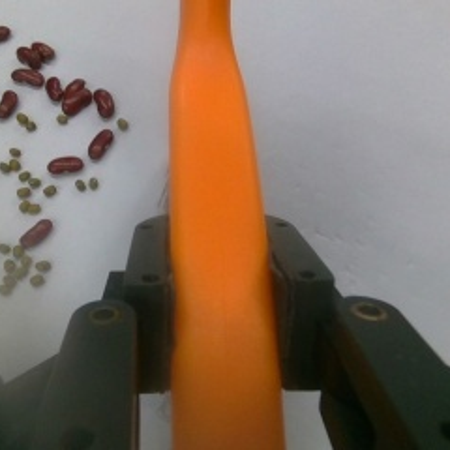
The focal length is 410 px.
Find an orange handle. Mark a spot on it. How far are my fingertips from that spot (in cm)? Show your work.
Where the fingertips would meet: pixel (205, 247), depth ~ 11.2 cm
Orange handle: pixel (218, 188), depth ~ 8.0 cm
Ahead = object depth - fingertip depth = 8.0 - 11.2 = -3.2 cm
Right of the fingertips ~ 0.0 cm
Down from the fingertips ~ -1.4 cm
Distance = sqrt(ahead**2 + right**2 + down**2) = sqrt((-3.2)**2 + 0.0**2 + (-1.4)**2) = 3.5 cm
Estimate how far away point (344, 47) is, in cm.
20.8
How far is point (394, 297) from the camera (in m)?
0.155
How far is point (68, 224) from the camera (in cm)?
16.8
